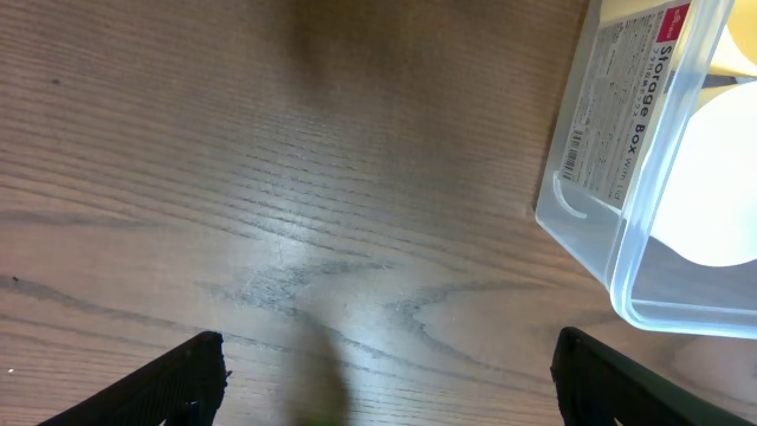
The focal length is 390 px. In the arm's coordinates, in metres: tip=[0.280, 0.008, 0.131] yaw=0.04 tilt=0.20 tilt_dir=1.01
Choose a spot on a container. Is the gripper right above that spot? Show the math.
Container: pixel (627, 207)
Where the gripper would land: (353, 200)
Gap right in the picture ≈ 0.103 m
Gap up in the picture ≈ 0.020 m
Picture right, in the arm's axes = (cos(yaw), sin(yaw)) = (cos(0.04), sin(0.04)) = (0.999, 0.040)
Picture up, in the arm's axes = (-sin(yaw), cos(yaw)) = (-0.040, 0.999)
Move = gap right × picture right + gap up × picture up = 0.103 × (0.999, 0.040) + 0.020 × (-0.040, 0.999) = (0.102, 0.024) m
Target = tip + move = (0.280, 0.008) + (0.102, 0.024) = (0.382, 0.032) m
Distance to move = √(0.102² + 0.024²) = 0.105 m
Lined up (within 0.02 m)? 0.105 ≥ 0.02, so no
